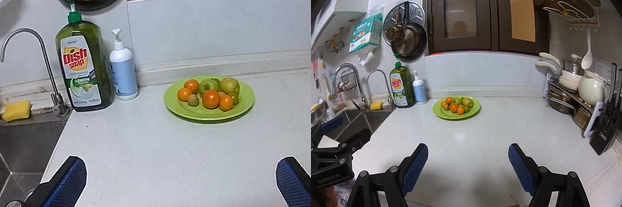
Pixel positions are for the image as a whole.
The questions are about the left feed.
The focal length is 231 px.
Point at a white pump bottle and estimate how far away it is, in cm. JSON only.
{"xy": [122, 71], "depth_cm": 55.9}
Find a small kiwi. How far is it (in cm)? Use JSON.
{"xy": [193, 99], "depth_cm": 53.0}
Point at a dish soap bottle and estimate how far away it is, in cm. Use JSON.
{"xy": [82, 67], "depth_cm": 50.3}
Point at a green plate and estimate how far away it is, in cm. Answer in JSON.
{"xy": [209, 113], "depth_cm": 51.1}
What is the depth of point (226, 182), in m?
0.338
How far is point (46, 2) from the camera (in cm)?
52.8
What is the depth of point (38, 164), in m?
0.611
